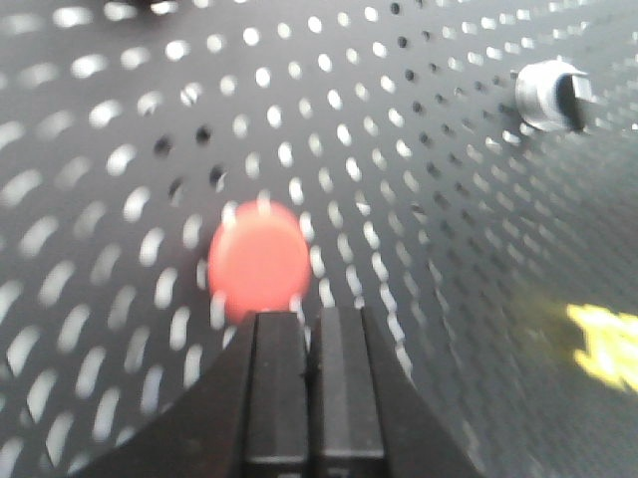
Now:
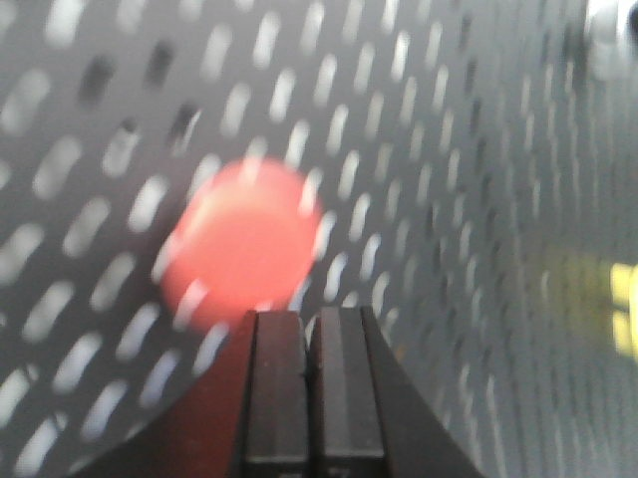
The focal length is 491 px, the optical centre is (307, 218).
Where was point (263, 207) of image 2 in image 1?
[273, 237]
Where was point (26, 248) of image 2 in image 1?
[101, 264]
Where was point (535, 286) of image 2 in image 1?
[519, 322]
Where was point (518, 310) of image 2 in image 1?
[504, 343]
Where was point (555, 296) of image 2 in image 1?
[540, 333]
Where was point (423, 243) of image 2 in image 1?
[409, 277]
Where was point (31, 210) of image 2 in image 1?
[106, 237]
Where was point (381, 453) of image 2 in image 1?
on the gripper
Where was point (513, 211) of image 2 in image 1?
[492, 254]
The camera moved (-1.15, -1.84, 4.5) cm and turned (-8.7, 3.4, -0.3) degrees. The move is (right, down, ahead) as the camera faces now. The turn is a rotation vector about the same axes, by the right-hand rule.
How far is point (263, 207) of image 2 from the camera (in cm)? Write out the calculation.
In image 1: (273, 237)
Lens distortion: small
With the camera's turn undone = (273, 237) rotated by (8.7, -3.4, 0.3) degrees = (243, 162)
Disparity in y = 162 − 207 = -45 px
Pixels from centre = 162 − 218 = -56 px
Depth = (focal length × move down − pixels from centre × move ahead) ÷ disparity = (491 × (-1.84) − (-56) × 4.5) ÷ (-45) = (-903.44 − (-252)) ÷ (-45) = -651.44 ÷ (-45) = 14.5 cm
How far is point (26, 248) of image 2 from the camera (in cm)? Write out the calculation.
In image 1: (101, 264)
Lens distortion: small
With the camera's turn undone = (101, 264) rotated by (8.7, -3.4, 0.3) degrees = (66, 188)
Disparity in y = 188 − 248 = -60 px
Pixels from centre = 188 − 218 = -30 px
Depth = (focal length × move down − pixels from centre × move ahead) ÷ disparity = (491 × (-1.84) − (-30) × 4.5) ÷ (-60) = (-903.44 − (-135)) ÷ (-60) = -768.44 ÷ (-60) = 12.8 cm
